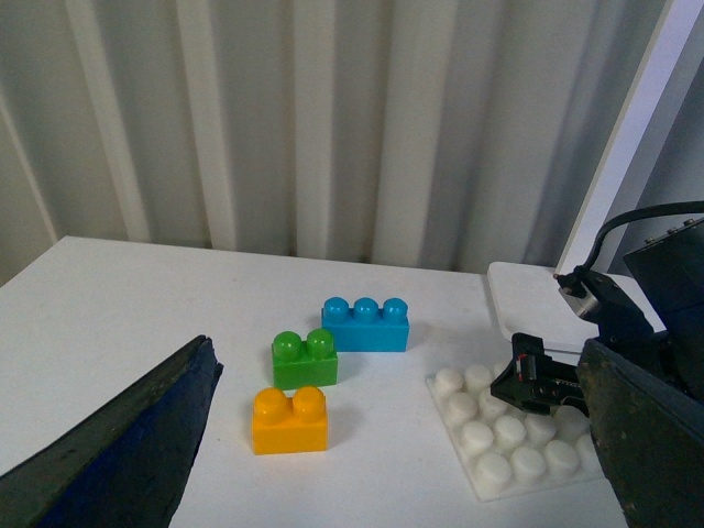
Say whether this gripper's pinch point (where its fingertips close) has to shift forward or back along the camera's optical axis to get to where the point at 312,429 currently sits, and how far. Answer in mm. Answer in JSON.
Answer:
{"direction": "forward", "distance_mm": 271}

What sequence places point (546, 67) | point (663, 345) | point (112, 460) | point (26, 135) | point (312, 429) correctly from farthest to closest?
1. point (26, 135)
2. point (546, 67)
3. point (312, 429)
4. point (663, 345)
5. point (112, 460)

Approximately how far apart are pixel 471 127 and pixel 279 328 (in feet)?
1.256

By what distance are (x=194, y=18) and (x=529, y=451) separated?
598 mm

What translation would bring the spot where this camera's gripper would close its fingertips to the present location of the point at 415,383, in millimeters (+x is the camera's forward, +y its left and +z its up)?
(367, -59, -102)

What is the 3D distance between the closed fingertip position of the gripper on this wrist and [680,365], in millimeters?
242

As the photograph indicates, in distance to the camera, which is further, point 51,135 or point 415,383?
point 51,135

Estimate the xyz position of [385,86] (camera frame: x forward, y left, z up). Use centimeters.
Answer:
(58.0, -4.6, 24.4)

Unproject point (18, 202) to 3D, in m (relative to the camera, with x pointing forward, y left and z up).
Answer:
(0.712, 0.544, 0.111)

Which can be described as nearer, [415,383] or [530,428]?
[530,428]

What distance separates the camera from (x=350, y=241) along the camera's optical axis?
70.7cm

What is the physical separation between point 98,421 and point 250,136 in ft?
1.981

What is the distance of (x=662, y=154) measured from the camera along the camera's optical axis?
0.614 metres

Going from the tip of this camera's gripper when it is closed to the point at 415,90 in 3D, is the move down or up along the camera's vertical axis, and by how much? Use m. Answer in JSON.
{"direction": "up", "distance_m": 0.247}

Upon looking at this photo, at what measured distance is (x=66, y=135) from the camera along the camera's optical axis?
652 mm

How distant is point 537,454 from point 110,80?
0.660m

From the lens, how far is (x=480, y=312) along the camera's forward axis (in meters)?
0.586

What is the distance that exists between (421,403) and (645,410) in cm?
38.5

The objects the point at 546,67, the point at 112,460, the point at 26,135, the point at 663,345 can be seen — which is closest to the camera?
the point at 112,460

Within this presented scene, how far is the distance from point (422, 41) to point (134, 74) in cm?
38.4

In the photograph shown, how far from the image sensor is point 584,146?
24.41 inches

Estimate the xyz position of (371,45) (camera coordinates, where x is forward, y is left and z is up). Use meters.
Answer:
(0.557, -0.026, 0.287)

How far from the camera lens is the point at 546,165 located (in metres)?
0.600

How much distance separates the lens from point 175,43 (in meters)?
0.571

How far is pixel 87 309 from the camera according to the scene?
54.3 cm

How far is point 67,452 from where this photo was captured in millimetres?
64

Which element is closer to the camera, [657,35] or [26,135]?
[657,35]
